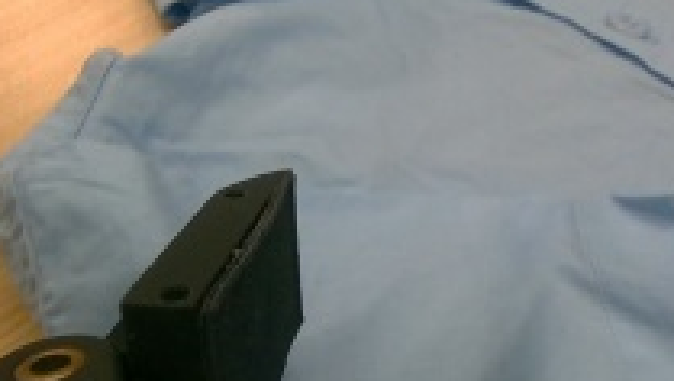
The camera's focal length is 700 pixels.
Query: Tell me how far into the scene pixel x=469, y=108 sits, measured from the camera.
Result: approximately 0.174 meters
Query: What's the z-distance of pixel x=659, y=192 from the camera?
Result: approximately 0.158 meters
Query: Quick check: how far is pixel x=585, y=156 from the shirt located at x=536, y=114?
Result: approximately 0.017 meters
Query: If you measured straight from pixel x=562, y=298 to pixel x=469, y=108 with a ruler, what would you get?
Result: approximately 0.055 meters
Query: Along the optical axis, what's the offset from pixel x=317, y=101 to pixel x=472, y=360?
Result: approximately -0.039 meters
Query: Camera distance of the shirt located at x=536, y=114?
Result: approximately 0.172 meters
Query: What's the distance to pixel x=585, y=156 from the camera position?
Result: approximately 0.164 meters
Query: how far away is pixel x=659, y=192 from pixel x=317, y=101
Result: approximately 0.086 meters
